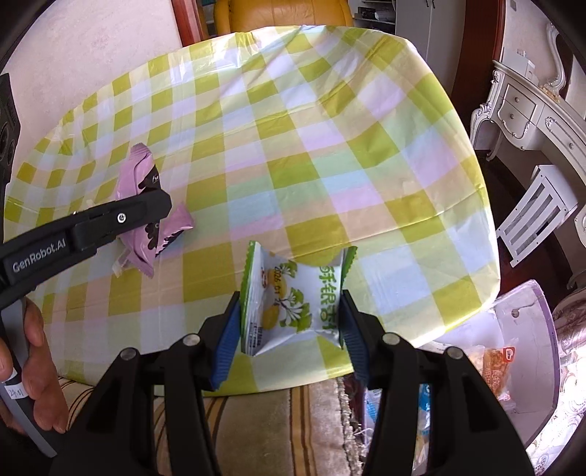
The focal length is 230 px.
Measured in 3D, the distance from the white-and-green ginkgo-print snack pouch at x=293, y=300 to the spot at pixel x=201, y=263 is 14 centimetres.
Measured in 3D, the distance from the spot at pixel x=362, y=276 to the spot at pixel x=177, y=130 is 42 centimetres.
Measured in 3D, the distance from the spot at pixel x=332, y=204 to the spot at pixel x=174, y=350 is 21 centimetres.
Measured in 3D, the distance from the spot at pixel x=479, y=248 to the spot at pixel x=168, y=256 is 34 centimetres.
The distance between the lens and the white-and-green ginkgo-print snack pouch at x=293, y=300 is 11 centimetres.
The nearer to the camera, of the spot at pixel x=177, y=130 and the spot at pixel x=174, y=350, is the spot at pixel x=174, y=350.
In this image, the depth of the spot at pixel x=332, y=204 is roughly 24 centimetres.
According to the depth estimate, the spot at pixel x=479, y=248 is 18 centimetres from the camera.
